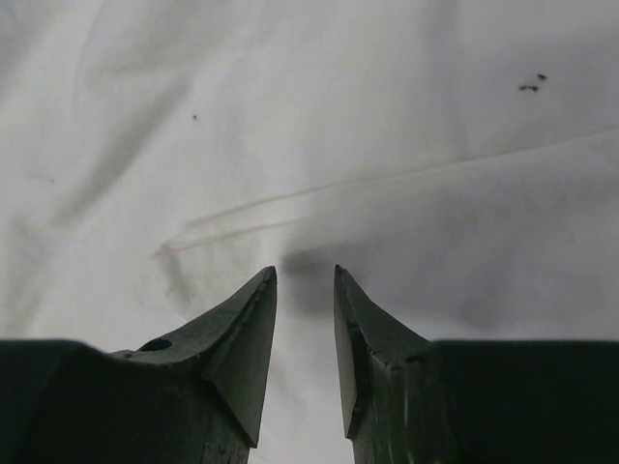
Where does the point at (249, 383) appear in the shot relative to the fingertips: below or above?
The point at (249, 383) appears below the fingertips in the shot.

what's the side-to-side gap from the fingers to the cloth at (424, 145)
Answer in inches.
Around 1.8 in right.

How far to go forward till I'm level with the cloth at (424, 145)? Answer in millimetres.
That'd be 39 mm.

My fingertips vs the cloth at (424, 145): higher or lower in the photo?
In the photo, the fingertips appear lower than the cloth at (424, 145).

